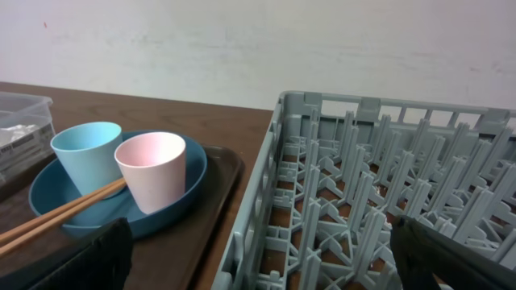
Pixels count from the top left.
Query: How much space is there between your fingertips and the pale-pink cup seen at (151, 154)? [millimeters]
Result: 265
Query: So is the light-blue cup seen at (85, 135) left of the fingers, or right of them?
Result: left
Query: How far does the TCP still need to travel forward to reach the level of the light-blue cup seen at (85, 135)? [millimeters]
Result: 237
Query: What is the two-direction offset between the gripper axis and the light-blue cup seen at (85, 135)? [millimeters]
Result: left: 223 and down: 59
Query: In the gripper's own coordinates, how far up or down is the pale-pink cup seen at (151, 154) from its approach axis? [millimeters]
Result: down: 75
